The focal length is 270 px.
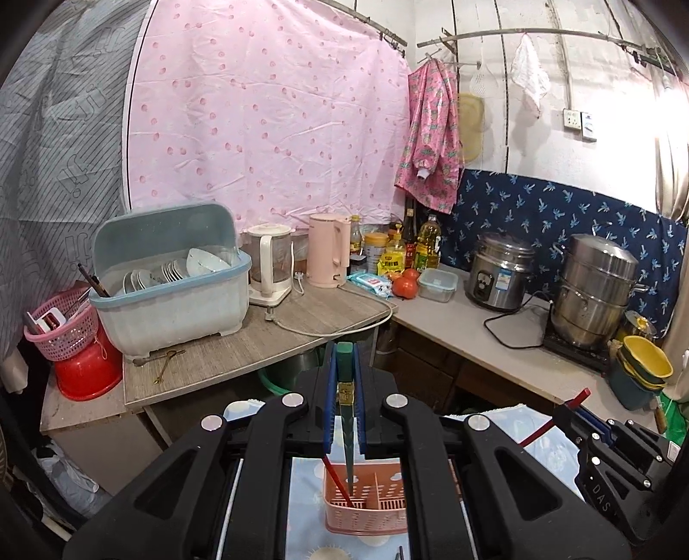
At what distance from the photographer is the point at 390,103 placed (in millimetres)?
1041

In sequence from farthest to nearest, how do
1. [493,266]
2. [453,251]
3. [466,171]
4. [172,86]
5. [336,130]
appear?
[453,251] > [466,171] > [336,130] > [493,266] > [172,86]

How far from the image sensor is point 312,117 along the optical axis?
0.821 m

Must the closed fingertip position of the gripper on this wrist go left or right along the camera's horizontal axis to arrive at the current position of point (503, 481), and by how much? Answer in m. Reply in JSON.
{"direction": "right", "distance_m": 0.038}

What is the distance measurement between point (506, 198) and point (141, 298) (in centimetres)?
131.6

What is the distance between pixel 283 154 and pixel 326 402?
0.882 metres

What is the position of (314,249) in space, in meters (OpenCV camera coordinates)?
(-0.106, -0.105, 0.908)

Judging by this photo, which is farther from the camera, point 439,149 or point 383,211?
point 383,211

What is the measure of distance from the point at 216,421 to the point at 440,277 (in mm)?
1022

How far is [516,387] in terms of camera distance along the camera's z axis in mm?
593

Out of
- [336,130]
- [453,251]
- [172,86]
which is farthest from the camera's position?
[453,251]

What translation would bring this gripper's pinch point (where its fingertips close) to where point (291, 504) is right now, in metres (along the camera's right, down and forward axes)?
(-0.084, 0.314, 0.165)

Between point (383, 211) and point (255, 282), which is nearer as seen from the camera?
point (255, 282)

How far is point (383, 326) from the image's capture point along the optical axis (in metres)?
0.989

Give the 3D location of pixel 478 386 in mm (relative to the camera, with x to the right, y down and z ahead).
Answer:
(428, 343, 725)

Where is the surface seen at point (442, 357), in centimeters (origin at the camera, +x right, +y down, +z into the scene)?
(34.1, 27.4, 86.0)

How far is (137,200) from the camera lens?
549mm

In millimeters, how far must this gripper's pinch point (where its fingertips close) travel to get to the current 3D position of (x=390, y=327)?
888

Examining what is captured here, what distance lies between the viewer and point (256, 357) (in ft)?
1.829

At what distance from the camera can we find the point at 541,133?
0.831m

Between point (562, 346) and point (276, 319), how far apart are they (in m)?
0.868

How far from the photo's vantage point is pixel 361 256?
1098 mm

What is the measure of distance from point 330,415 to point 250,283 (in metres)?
0.827

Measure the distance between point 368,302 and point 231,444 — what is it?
806 mm

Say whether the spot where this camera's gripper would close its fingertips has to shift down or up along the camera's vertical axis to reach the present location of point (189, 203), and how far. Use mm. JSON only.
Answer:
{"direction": "up", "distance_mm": 221}

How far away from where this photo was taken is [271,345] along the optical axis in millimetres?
606

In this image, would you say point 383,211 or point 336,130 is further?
point 383,211
